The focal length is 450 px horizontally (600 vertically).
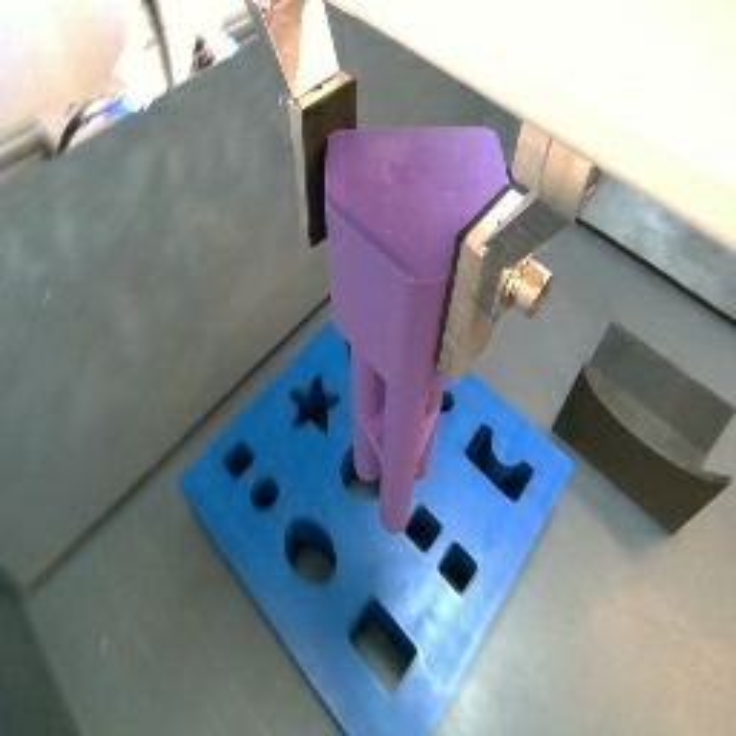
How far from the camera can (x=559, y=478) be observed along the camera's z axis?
361 millimetres

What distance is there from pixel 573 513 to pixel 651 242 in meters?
0.299

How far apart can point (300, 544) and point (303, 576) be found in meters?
0.019

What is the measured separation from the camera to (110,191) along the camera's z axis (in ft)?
1.205

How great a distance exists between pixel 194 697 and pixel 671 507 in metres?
0.402

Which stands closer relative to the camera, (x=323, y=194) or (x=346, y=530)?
(x=323, y=194)

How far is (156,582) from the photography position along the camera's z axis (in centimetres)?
37.2

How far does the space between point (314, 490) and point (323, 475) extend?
1.1 cm

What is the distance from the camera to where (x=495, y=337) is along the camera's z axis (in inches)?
19.36

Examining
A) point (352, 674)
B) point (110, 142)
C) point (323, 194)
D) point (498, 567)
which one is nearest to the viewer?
point (323, 194)

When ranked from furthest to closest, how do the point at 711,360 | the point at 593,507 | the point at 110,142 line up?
the point at 711,360 > the point at 593,507 > the point at 110,142

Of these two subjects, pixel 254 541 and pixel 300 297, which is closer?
pixel 254 541

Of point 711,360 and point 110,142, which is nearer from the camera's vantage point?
point 110,142

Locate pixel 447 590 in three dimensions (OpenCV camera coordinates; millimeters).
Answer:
(63, 118, 321)

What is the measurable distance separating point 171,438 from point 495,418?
0.972ft

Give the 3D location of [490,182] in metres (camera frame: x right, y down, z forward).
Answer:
(0.039, -0.042, 0.134)

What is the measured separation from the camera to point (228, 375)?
0.450m

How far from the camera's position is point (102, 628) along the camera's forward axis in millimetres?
356

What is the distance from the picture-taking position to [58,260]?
34.7 cm

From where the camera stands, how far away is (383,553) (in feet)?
1.092

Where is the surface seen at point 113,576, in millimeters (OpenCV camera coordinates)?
(-206, 129, 375)

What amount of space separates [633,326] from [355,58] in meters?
0.385

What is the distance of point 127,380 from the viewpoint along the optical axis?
393mm
